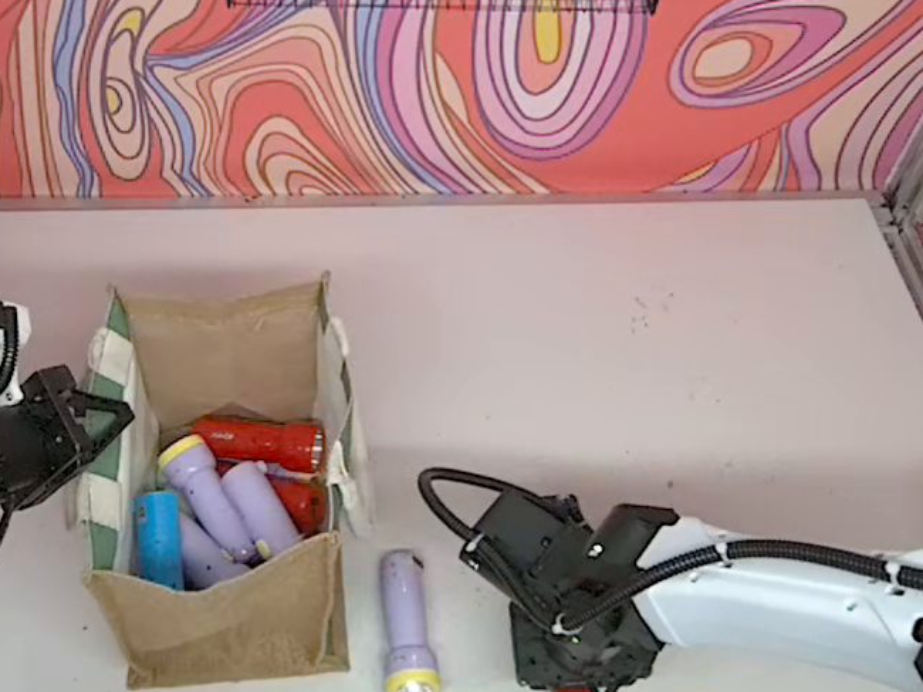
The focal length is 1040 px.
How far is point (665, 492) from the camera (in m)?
1.001
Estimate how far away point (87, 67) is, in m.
1.125
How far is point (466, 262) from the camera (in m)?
1.259
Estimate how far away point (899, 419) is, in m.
1.044
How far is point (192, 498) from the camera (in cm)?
90.9
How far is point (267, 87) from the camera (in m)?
1.141
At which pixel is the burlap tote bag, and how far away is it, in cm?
(219, 520), 89.7 cm
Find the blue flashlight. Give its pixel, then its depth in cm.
(158, 530), 85.6 cm
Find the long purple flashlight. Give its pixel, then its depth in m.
(243, 498), 0.886 m
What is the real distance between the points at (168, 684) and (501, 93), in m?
0.701
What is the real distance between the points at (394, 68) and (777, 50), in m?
0.413
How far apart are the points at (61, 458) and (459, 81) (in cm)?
64.6
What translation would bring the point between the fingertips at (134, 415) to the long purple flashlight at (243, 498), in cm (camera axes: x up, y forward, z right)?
-8.0, 9.2, 7.3
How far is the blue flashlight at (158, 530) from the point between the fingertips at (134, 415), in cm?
11.8
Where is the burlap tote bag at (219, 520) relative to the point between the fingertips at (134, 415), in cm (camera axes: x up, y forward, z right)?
-10.1, 10.2, 5.1
